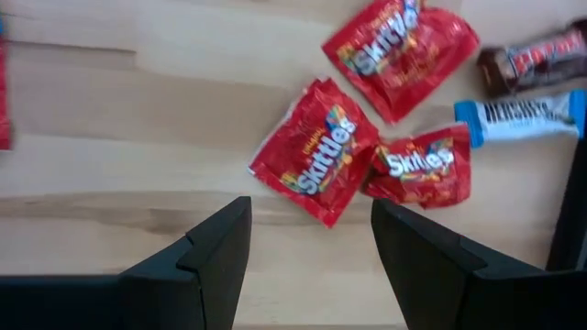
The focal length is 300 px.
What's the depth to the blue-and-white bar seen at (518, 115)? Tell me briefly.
It's roughly 20.5 cm from the lens.
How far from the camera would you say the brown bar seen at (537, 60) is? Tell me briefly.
Around 19.3 cm.
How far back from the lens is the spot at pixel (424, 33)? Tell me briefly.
Approximately 18.8 cm.
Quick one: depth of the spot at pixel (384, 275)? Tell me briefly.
Roughly 23.1 cm from the viewpoint.
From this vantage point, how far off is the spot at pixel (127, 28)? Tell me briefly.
Close to 18.2 cm.
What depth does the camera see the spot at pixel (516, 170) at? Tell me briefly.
Around 22.7 cm.
